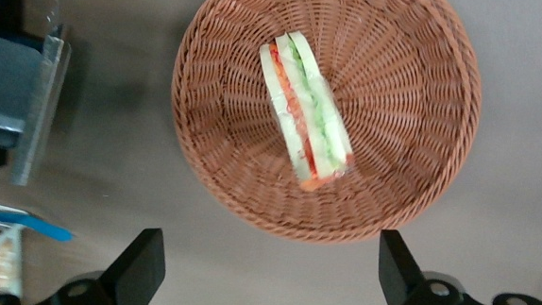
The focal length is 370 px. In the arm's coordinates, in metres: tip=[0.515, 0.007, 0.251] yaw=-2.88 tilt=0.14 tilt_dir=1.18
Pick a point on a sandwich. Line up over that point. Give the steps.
Sandwich: pixel (308, 111)
Where the gripper would land: (300, 134)
Offset right in the image ≈ 0.005 m
Offset up in the image ≈ 0.015 m
Image right, in the arm's axes = (cos(yaw), sin(yaw)) = (cos(-2.88), sin(-2.88)) = (-0.966, -0.259)
Image up, in the arm's axes = (-sin(yaw), cos(yaw)) = (0.259, -0.966)
Move = offset right * image right + offset up * image up = 0.005 * (-0.966, -0.259) + 0.015 * (0.259, -0.966) = (-0.001, -0.016) m
Goal = tip + move = (0.515, 0.007) + (-0.001, -0.016) = (0.514, -0.009) m
Distance to move = sqrt((-0.001)^2 + (-0.016)^2) = 0.016 m
Lined up before moving (within 0.02 m)? 0.016 < 0.02, so yes
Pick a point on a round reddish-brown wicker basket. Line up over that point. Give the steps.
Round reddish-brown wicker basket: pixel (403, 75)
Where the gripper would land: (300, 134)
Offset right in the image ≈ 0.097 m
Offset up in the image ≈ 0.034 m
Image right, in the arm's axes = (cos(yaw), sin(yaw)) = (cos(-2.88), sin(-2.88)) = (-0.966, -0.259)
Image up, in the arm's axes = (-sin(yaw), cos(yaw)) = (0.259, -0.966)
Move = offset right * image right + offset up * image up = 0.097 * (-0.966, -0.259) + 0.034 * (0.259, -0.966) = (-0.085, -0.058) m
Goal = tip + move = (0.515, 0.007) + (-0.085, -0.058) = (0.430, -0.051) m
Distance to move = sqrt((-0.085)^2 + (-0.058)^2) = 0.103 m
Lined up before moving (within 0.02 m)? 0.103 >= 0.02, so no
